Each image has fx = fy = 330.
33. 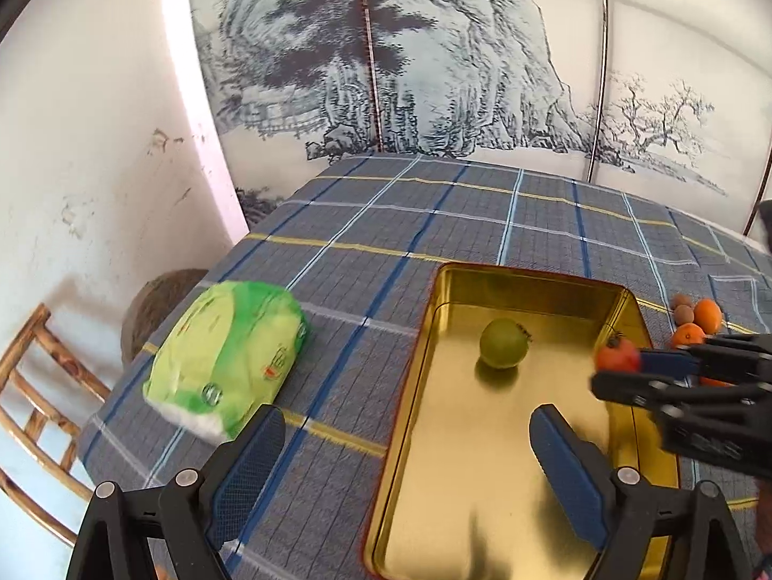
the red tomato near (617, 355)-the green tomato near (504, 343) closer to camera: red tomato
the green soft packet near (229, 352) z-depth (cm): 21.0
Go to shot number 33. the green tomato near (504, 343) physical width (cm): 3.8
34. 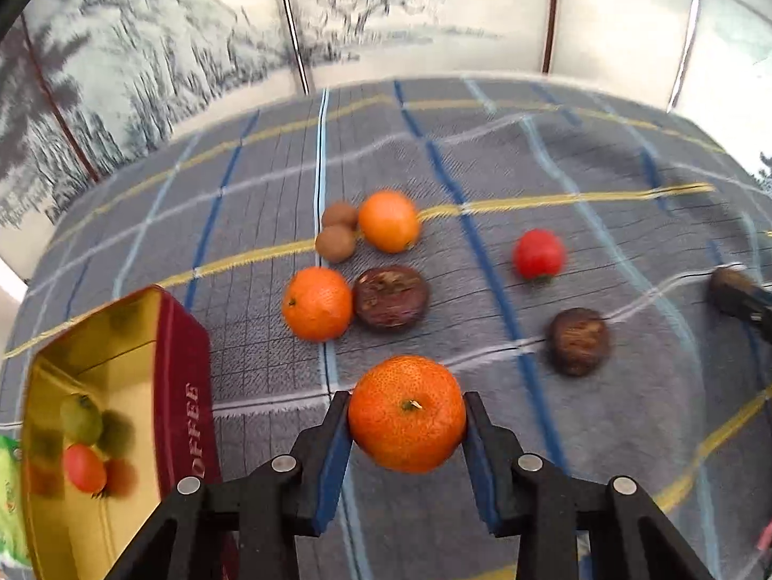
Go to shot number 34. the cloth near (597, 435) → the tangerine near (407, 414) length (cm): 11.3
